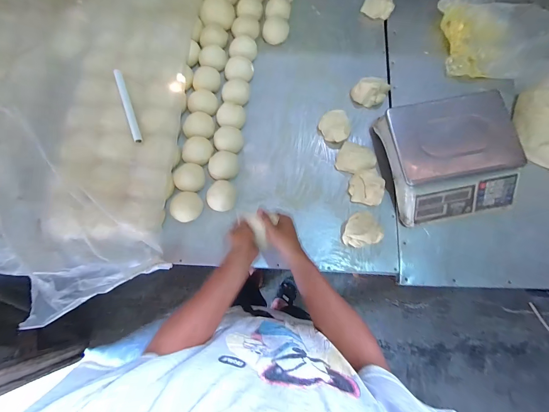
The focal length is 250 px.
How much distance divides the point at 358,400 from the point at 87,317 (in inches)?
67.11

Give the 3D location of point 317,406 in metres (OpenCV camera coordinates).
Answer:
(0.043, 0.201, 0.253)

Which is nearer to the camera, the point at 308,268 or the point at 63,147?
the point at 308,268

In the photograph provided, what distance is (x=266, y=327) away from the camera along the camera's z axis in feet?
1.533

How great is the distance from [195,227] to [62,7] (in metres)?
0.857

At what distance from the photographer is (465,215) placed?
0.715m

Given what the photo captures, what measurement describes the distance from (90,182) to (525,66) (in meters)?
1.318

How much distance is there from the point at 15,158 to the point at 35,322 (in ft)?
1.537

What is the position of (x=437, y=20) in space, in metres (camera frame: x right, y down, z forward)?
(0.578, -0.658, 0.896)

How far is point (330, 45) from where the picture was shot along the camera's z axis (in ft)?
2.825

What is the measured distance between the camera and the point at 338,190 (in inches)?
29.63

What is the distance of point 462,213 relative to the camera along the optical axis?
2.329ft

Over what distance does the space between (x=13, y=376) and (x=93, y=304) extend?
42.5 centimetres

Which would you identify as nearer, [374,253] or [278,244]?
[278,244]

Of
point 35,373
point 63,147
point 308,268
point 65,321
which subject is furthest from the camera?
point 65,321

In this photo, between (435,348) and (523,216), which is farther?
(435,348)

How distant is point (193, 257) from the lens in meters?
0.735

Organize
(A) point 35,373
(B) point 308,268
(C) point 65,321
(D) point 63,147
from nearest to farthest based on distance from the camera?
(B) point 308,268 < (D) point 63,147 < (A) point 35,373 < (C) point 65,321

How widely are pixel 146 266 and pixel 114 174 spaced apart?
0.268 metres

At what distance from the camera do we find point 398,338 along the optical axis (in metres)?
1.444

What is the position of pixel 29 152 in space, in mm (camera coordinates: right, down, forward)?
(-667, -146, 688)

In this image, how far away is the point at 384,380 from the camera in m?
0.355

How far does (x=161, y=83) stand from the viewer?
76.8 centimetres
